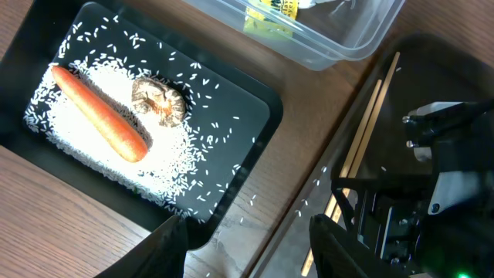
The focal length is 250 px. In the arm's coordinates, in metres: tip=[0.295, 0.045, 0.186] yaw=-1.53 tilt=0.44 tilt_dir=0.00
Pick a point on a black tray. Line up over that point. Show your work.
Black tray: at (252, 100)
Where the gripper would land: (245, 165)
Offset right in the image ≈ 0.008 m
Offset up in the image ≈ 0.075 m
Image right, in the arm's axes = (cos(yaw), sin(yaw)) = (cos(-1.53), sin(-1.53)) = (0.041, -0.999)
Image up, in the arm's axes = (-sin(yaw), cos(yaw)) = (0.999, 0.041)
Move = offset right × image right + offset up × image up = 0.008 × (0.041, -0.999) + 0.075 × (0.999, 0.041) = (0.075, -0.005) m
New position = tip + move = (0.295, 0.045) + (0.075, -0.005) = (0.370, 0.040) m
Length of the move = √(0.075² + (-0.005)²) = 0.075 m
Already lined up (within 0.02 m)? 0.075 ≥ 0.02, so no
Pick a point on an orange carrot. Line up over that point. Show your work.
Orange carrot: at (122, 137)
Where the gripper would land: (245, 165)
Offset right in the image ≈ -0.129 m
Offset up in the image ≈ 0.031 m
Image right, in the arm's axes = (cos(yaw), sin(yaw)) = (cos(-1.53), sin(-1.53)) = (0.041, -0.999)
Image up, in the arm's axes = (-sin(yaw), cos(yaw)) = (0.999, 0.041)
Move = offset right × image right + offset up × image up = -0.129 × (0.041, -0.999) + 0.031 × (0.999, 0.041) = (0.026, 0.130) m
New position = tip + move = (0.295, 0.045) + (0.026, 0.130) = (0.321, 0.175) m
Length of the move = √(0.026² + 0.130²) = 0.133 m
Already lined up (within 0.02 m)? 0.133 ≥ 0.02, so no
